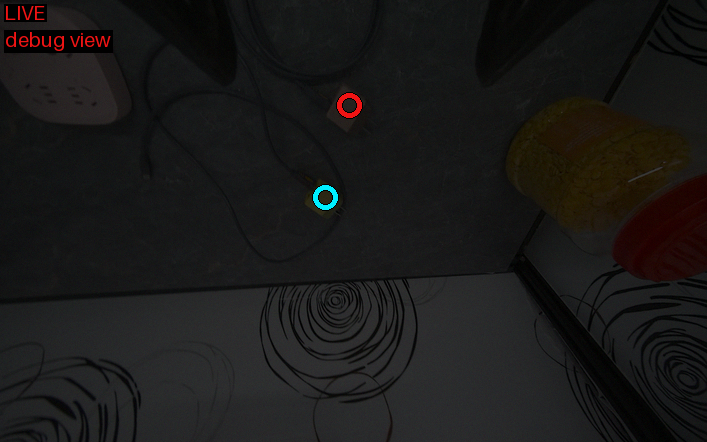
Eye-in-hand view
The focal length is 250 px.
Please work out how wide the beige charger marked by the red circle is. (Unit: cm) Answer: 4.6 cm
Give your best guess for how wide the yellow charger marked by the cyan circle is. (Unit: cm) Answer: 4.9 cm
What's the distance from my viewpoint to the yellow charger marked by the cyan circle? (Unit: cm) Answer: 36.5 cm
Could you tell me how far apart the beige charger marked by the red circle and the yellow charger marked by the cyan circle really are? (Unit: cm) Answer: 12.6 cm
